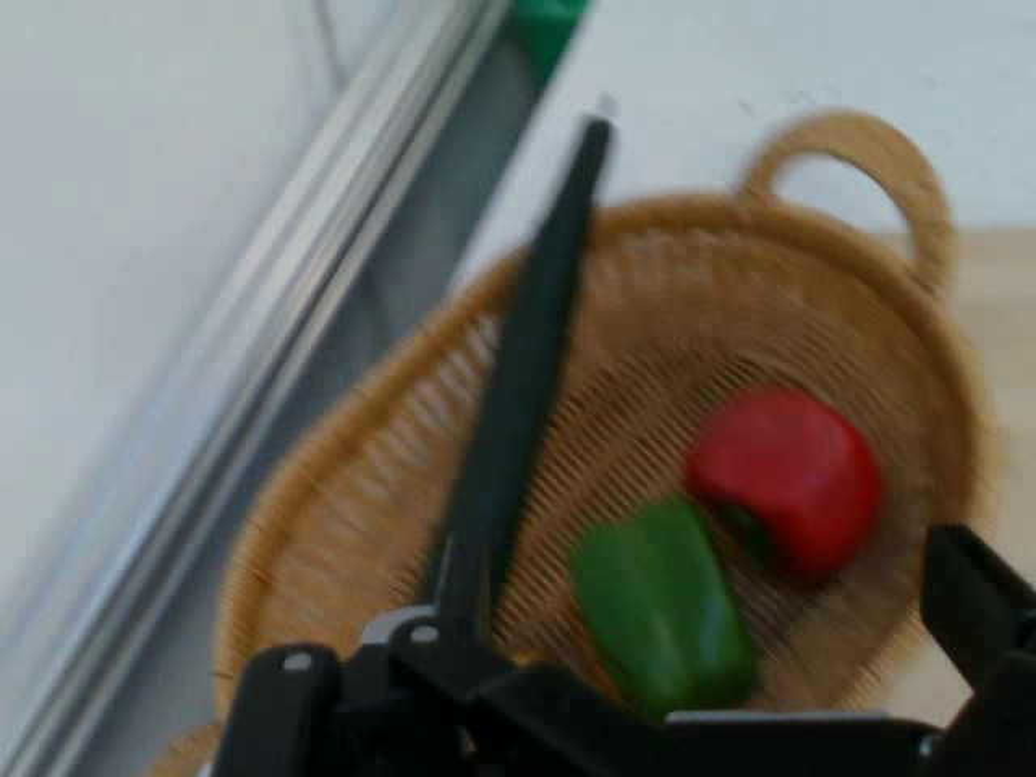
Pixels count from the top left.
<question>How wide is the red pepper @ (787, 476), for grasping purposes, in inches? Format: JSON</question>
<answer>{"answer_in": 2.3}</answer>
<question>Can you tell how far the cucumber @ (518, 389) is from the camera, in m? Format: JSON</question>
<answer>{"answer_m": 0.479}</answer>
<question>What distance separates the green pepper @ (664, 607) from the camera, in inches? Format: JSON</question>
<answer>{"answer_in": 16.0}</answer>
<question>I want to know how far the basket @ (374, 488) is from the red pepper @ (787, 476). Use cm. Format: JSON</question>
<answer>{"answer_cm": 21.1}</answer>
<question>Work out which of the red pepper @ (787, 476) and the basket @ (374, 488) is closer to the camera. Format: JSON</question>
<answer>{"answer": "red pepper"}</answer>
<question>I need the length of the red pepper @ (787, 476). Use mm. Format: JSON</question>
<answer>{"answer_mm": 83}</answer>
